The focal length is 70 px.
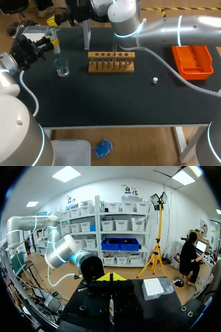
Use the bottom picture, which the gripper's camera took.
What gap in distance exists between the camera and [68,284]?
1.253m

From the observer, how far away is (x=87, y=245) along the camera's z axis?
1808 millimetres

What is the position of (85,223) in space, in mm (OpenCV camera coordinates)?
(-638, -569, 1610)

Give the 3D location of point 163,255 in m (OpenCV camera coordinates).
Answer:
(1.768, 0.300, 2.018)

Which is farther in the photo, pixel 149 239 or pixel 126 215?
pixel 126 215

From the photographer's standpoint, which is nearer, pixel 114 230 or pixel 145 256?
pixel 114 230

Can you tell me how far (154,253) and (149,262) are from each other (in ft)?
0.750

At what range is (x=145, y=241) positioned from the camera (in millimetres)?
1887

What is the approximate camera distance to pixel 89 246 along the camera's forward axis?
1.808 meters

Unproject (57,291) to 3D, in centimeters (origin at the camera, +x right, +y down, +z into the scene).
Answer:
(-114.5, 92.5, 99.3)

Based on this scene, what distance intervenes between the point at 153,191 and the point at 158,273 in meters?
2.350

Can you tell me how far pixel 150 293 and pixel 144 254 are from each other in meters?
1.804

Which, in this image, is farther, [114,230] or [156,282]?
[114,230]

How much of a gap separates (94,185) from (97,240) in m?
1.796

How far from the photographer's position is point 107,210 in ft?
5.328

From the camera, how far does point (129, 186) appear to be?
59.69 inches

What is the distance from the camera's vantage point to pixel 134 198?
1.637 meters

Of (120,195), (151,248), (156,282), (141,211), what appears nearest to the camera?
(156,282)

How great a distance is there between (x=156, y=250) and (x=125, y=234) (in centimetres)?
97.7

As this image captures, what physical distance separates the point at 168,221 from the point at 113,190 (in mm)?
1877

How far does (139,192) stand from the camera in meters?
1.537

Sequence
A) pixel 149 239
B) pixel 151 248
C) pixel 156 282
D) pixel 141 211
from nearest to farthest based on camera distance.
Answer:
pixel 156 282 → pixel 141 211 → pixel 149 239 → pixel 151 248

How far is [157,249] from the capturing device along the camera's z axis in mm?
1402
